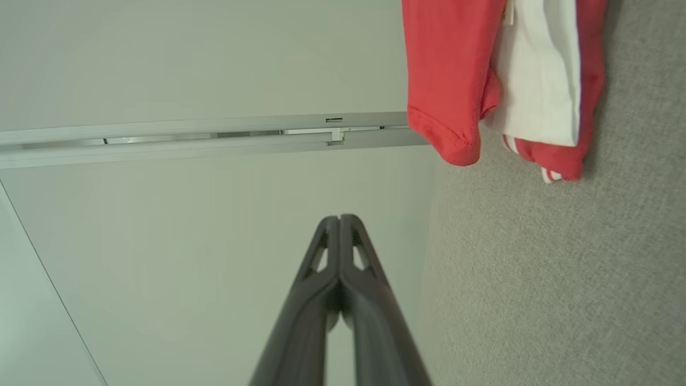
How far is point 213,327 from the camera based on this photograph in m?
0.71

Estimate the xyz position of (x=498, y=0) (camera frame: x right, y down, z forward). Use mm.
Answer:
(75, -93, 170)

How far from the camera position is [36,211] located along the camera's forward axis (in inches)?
22.82

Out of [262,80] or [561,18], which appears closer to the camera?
[561,18]

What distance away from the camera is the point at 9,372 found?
2.381 ft

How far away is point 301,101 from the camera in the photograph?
55.6cm

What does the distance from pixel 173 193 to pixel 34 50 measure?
28.5cm

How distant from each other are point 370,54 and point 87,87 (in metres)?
0.44

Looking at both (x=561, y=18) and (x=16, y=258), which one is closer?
(x=561, y=18)

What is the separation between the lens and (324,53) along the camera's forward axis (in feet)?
1.74

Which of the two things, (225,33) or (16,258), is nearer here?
(225,33)

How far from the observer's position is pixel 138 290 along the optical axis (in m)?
0.66

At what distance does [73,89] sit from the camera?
1.665 feet

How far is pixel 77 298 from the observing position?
664 mm

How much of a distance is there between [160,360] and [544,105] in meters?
0.87

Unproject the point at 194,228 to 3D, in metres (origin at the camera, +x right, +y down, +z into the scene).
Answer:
(-0.263, 0.064, 0.611)

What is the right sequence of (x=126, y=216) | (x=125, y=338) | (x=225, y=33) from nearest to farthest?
(x=225, y=33) < (x=126, y=216) < (x=125, y=338)

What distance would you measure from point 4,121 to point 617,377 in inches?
30.05

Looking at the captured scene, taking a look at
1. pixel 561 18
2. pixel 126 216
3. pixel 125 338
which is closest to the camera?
pixel 561 18

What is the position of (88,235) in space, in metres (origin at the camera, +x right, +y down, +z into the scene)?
(-0.455, 0.076, 0.599)

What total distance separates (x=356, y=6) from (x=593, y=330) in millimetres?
510

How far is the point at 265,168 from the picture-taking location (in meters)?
0.60

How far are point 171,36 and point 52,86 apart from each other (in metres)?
0.20
